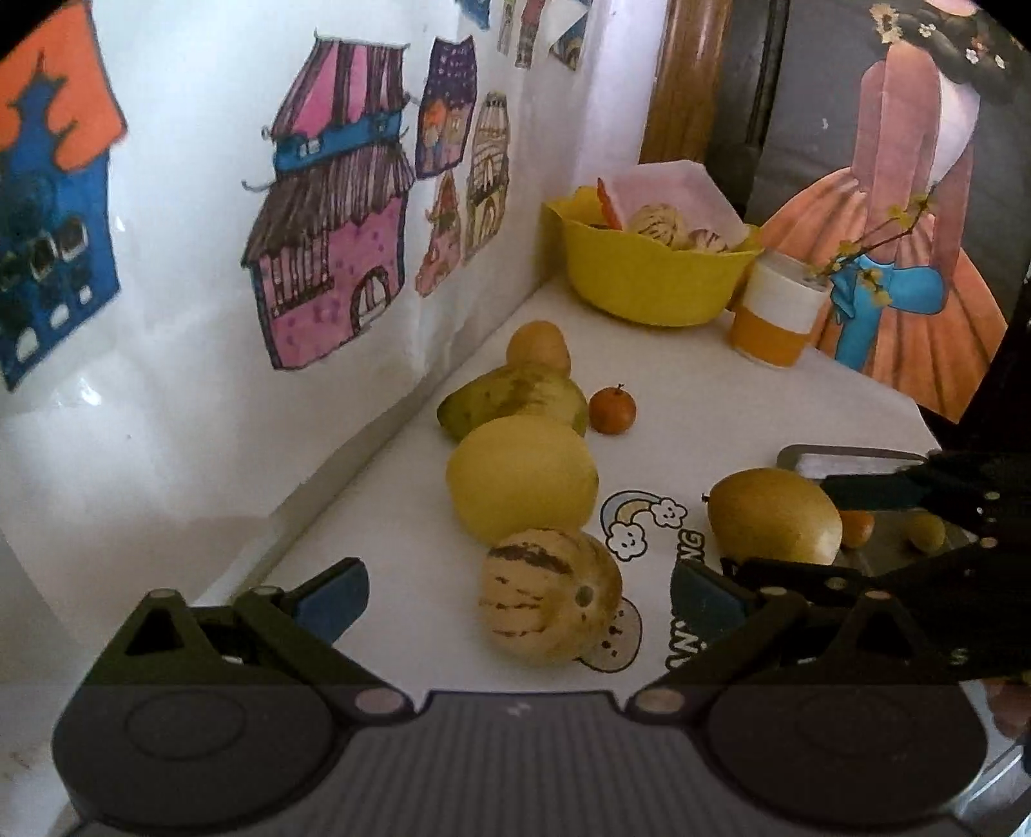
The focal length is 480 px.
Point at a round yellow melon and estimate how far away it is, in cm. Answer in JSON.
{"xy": [522, 477], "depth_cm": 17.7}
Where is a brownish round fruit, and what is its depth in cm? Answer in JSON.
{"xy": [539, 345], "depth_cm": 28.9}
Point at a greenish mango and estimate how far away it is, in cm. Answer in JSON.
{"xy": [516, 400], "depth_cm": 21.7}
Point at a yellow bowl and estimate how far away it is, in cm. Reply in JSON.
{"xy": [651, 277], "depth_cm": 37.0}
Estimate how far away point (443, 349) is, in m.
0.290
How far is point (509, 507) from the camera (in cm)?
17.8
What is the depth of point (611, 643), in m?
0.174
